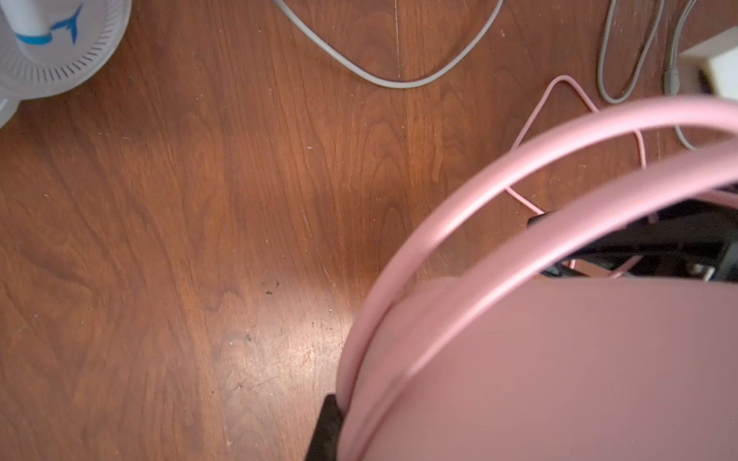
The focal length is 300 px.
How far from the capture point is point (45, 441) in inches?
6.85

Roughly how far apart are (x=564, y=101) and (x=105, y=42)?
1.195 ft

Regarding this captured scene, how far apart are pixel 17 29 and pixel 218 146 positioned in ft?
0.338

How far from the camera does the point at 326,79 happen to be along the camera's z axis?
0.215 metres

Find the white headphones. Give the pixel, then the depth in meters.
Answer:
(33, 26), 0.093 meters

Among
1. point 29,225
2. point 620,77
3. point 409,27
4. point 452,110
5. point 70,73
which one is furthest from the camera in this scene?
point 620,77

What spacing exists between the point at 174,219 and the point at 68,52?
0.092 metres

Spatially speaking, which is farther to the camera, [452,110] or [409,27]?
[452,110]

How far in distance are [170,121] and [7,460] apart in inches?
8.61

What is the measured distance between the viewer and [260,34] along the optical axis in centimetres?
19.4

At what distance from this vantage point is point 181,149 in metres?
0.184

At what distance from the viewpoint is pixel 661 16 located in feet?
1.147

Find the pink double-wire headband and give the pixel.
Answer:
[578,142]

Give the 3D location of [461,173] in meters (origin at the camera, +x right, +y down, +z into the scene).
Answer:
(0.080, -0.047, 0.273)

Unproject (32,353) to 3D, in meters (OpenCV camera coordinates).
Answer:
(-0.203, 0.069, 0.166)

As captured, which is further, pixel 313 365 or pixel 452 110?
pixel 452 110

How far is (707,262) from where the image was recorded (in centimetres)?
15.3

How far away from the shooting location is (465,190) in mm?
65

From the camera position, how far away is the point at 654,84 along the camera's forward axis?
0.360 metres
